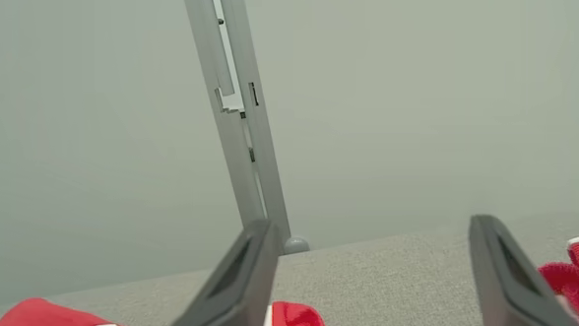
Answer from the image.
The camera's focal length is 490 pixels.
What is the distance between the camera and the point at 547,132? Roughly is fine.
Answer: 29 inches
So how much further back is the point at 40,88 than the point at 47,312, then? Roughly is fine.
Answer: 16 inches
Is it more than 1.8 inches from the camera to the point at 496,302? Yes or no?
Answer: Yes
